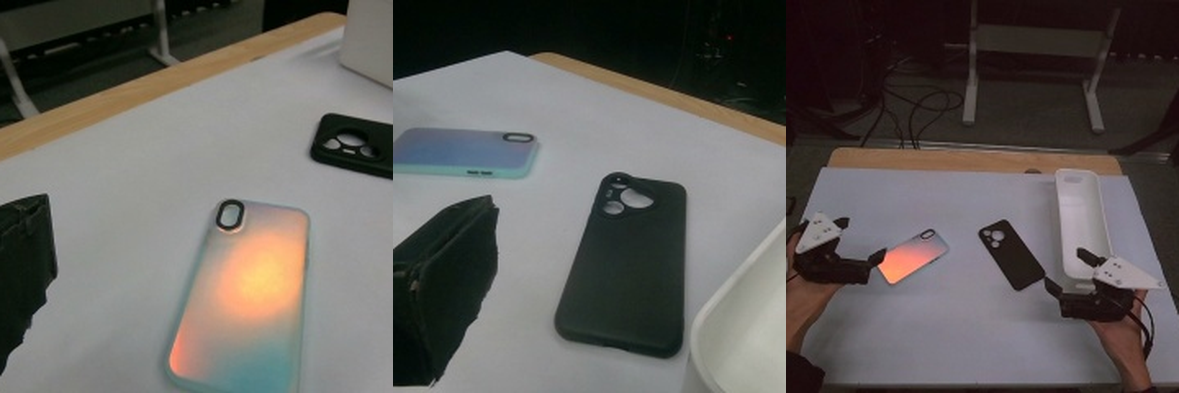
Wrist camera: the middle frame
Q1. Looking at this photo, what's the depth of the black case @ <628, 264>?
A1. The black case @ <628, 264> appears at a camera distance of 24.7 centimeters.

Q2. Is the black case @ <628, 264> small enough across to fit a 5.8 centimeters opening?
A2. No

